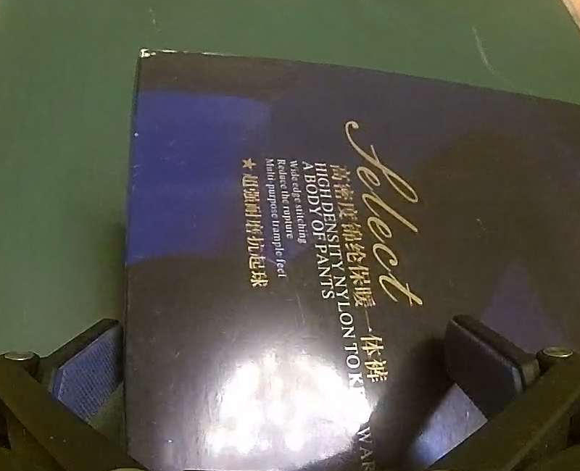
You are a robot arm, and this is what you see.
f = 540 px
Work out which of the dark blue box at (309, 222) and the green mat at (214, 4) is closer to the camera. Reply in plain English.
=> Looking at the dark blue box at (309, 222) and the green mat at (214, 4), the camera sits closer to the dark blue box.
